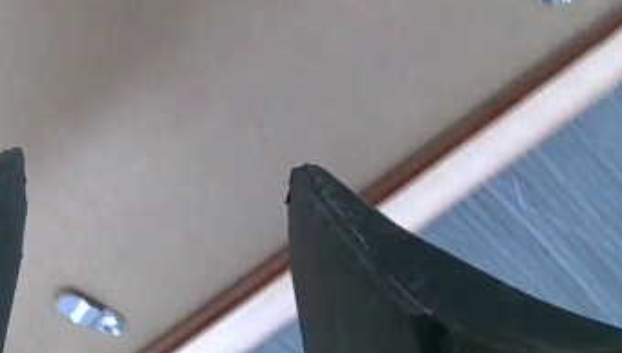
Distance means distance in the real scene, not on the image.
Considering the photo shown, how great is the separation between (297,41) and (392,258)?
0.14 metres

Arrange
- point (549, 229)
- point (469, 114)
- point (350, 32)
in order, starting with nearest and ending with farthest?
point (350, 32), point (469, 114), point (549, 229)

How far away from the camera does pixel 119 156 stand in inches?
8.97

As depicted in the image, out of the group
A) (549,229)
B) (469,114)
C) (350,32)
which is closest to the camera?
(350,32)

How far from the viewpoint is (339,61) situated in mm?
241

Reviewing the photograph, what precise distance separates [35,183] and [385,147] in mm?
108

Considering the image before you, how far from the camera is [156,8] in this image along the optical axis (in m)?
0.22

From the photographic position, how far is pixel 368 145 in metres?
0.26

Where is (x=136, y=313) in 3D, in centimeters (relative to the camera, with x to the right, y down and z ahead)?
(-5.6, 4.3, 25.1)

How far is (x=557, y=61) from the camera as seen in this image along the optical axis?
0.26 metres

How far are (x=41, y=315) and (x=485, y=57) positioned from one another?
15.9 cm

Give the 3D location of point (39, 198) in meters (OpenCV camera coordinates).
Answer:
(-0.080, 0.007, 0.225)

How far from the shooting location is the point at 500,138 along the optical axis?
0.868 ft

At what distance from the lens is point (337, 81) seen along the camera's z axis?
0.799ft

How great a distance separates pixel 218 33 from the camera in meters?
0.23

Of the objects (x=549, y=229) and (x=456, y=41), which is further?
(x=549, y=229)

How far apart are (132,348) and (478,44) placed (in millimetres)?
145

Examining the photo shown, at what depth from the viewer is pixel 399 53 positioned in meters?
0.25

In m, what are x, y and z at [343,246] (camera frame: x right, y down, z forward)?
(0.004, 0.009, 0.104)

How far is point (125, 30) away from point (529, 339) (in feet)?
0.55

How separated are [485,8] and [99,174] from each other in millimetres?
127

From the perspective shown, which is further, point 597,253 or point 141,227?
point 597,253
